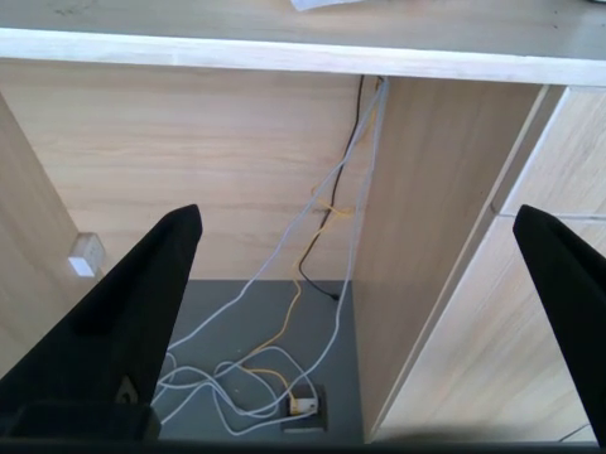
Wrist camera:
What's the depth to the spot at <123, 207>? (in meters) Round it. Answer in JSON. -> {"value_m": 1.12}
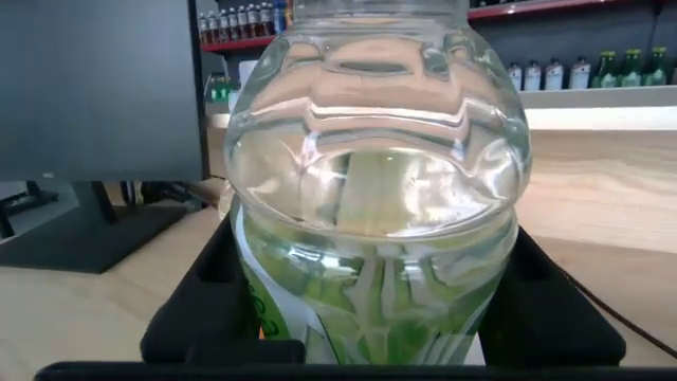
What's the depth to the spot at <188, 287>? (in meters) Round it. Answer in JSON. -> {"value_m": 0.08}
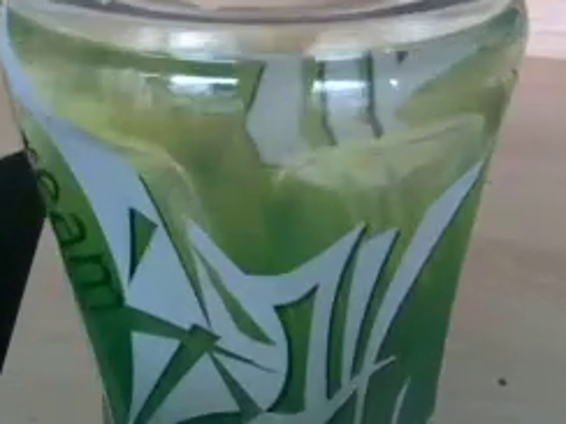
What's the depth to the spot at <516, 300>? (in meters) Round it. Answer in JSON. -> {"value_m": 0.29}
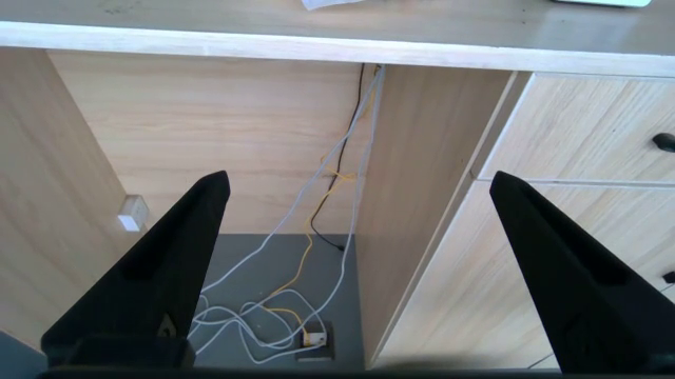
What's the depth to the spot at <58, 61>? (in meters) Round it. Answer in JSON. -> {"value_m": 0.80}
